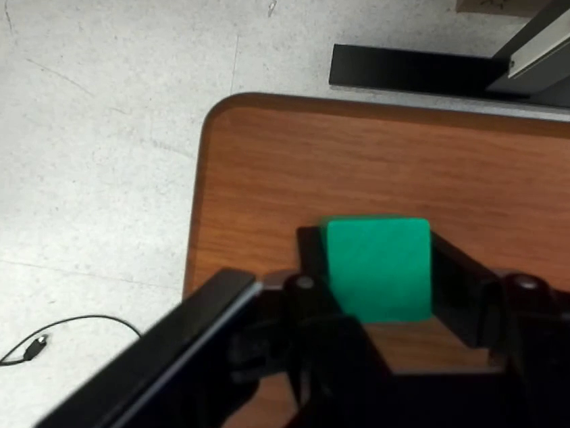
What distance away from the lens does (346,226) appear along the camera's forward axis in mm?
133

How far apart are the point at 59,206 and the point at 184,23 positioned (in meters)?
0.464

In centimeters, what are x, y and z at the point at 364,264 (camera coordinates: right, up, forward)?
(2.1, -1.3, 13.1)

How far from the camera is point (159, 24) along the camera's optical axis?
3.294 ft

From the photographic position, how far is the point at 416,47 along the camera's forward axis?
92.0cm

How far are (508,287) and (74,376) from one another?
3.661 ft

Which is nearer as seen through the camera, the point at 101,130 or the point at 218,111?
the point at 218,111

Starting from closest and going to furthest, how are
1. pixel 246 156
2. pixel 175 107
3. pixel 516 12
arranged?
pixel 246 156
pixel 516 12
pixel 175 107

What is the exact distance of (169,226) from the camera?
3.341 ft

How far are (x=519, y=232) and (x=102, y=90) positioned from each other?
3.317 feet

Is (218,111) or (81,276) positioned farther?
(81,276)

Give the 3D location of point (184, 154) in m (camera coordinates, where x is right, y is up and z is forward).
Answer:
(-0.205, 0.121, 1.008)

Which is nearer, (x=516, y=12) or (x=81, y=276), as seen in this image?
(x=516, y=12)

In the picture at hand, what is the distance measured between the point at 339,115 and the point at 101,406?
124 mm

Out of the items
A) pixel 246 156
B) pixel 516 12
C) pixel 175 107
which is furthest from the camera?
pixel 175 107

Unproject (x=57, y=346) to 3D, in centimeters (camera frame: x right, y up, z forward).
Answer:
(-48.7, -28.3, 107.0)

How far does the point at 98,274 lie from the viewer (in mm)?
1047

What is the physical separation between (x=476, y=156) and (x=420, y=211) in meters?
0.027

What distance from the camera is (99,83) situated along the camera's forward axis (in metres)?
1.031

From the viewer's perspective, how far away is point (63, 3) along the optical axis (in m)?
1.033

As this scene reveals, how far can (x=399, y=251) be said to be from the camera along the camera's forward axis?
5.17 inches

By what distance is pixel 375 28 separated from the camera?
0.932 meters

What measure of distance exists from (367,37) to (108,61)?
532mm
